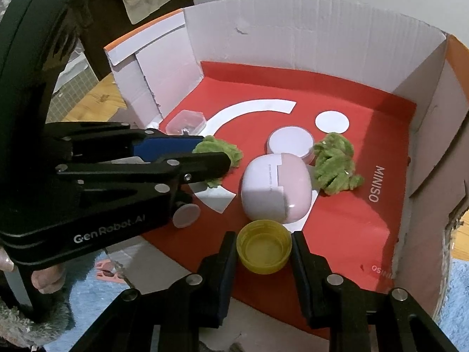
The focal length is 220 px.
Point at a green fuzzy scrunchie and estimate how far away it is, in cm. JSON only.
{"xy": [335, 166], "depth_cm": 13.4}
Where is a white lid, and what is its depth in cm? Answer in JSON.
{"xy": [186, 214], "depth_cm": 14.1}
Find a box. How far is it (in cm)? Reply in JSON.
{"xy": [433, 125], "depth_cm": 13.0}
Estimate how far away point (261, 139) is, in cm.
19.3
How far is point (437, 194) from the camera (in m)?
0.102
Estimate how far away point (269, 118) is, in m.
0.207
